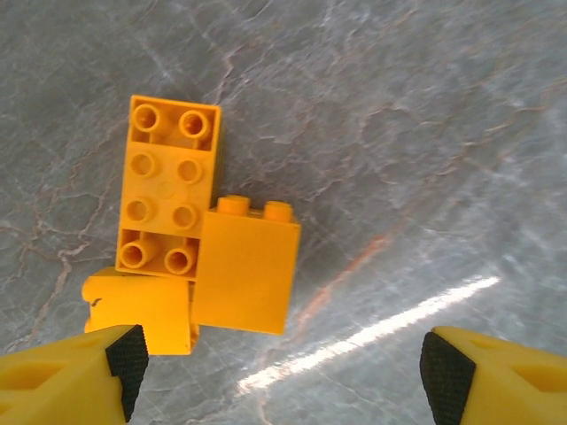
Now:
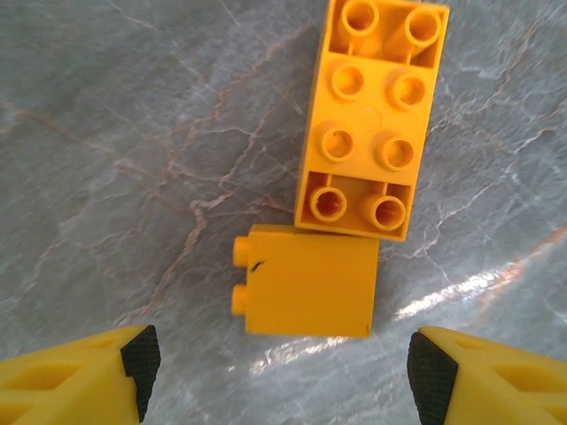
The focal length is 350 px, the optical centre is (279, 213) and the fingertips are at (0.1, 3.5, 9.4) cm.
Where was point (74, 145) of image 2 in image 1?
out of view
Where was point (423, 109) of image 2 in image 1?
[205, 181]
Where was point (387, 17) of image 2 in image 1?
[171, 116]
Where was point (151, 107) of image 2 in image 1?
[20, 180]
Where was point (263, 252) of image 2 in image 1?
[101, 291]
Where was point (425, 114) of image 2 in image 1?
[207, 185]
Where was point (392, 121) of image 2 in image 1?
[181, 191]
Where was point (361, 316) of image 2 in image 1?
[179, 338]
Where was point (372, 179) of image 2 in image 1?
[171, 234]
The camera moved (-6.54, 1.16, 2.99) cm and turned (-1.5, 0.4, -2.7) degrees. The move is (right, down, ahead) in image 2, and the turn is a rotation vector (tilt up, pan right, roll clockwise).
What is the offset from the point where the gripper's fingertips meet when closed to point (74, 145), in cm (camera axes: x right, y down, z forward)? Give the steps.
Same point in image 1: out of view, so can't triangulate
Estimated depth ~ 11.2 cm
Right of the camera = (x - centre x) * depth / focal length = (74 - 279) * 11.2 / 350 = -6.6 cm
Down from the camera = (y - centre y) * depth / focal length = (145 - 213) * 11.2 / 350 = -2.2 cm
From the fingertips = (right, down, depth) - fingertips = (-6.6, -2.2, 11.2) - (0.1, 3.5, 9.4) = (-6.7, -5.7, 1.8) cm
Would closing now pinch that exact spot? no
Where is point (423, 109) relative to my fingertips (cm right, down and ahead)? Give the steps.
Same point in image 1: (205, 181)
Lens distortion: small
Without the rotation = (205, 181) rotated by (1.5, -0.4, 2.7) degrees = (204, 168)
Parallax in x = 204 - 423 = -219 px
Pixels from centre = 204 - 279 = -75 px
Depth = (focal length * move right - pixels from centre * move ahead) / parallax = (350 * (-6.54) - (-75) * 2.99) / (-219) = (-2289 - (-224.25)) / (-219) = -2064.75 / (-219) = 9.4 cm
Right of the camera = (x - centre x) * depth / focal length = (423 - 279) * 9.4 / 350 = 3.9 cm
Down from the camera = (y - centre y) * depth / focal length = (109 - 213) * 9.4 / 350 = -2.8 cm
From the fingertips = (right, down, depth) - fingertips = (3.9, -2.8, 9.4) - (0.1, 3.5, 9.4) = (3.8, -6.3, 0.0) cm
Would closing now pinch that exact spot? no
